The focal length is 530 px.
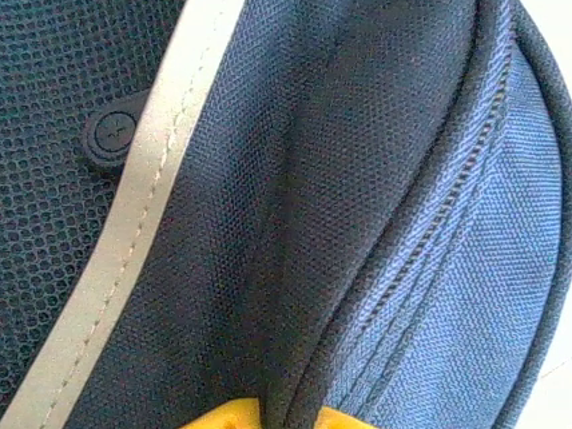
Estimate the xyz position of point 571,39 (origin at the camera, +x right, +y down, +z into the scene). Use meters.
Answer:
(0.370, -0.226, 0.706)

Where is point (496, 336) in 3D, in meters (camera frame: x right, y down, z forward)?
(0.044, 0.025, 0.110)

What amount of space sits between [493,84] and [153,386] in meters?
0.088

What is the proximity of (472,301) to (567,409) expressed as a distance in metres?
0.605

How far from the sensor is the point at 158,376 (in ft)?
0.361

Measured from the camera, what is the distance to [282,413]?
0.257 ft

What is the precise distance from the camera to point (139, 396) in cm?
11.0

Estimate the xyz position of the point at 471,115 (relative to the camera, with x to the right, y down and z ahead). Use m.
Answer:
(0.029, -0.016, 0.085)

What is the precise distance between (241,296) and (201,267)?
1.1cm

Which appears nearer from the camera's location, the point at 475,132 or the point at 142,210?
the point at 475,132

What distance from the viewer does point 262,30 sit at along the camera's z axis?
0.112 m

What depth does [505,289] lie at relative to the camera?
0.110 metres

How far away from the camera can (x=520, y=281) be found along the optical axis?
0.365 feet

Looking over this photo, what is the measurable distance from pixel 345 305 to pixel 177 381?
0.049 meters

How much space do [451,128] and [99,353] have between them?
8.2 centimetres

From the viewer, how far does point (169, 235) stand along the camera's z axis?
11.2cm

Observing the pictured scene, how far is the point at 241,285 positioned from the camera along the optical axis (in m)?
0.110

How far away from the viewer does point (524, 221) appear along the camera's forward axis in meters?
0.110

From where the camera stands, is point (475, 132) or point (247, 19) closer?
point (475, 132)

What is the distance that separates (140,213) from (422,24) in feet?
0.217
